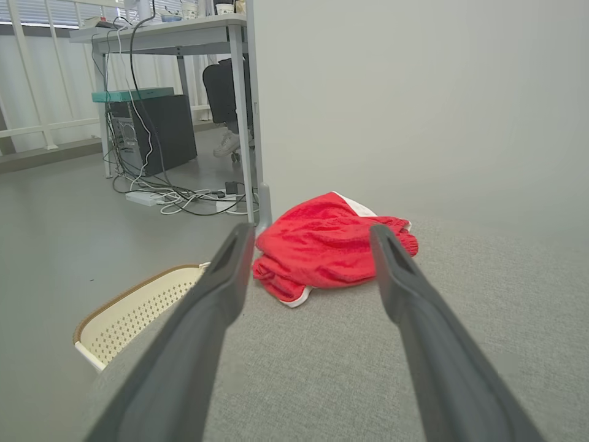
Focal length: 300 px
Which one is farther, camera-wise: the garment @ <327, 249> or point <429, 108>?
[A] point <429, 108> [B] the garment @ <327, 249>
A

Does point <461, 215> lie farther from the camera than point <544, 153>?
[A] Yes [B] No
A

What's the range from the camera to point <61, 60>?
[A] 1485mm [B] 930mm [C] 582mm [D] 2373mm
D

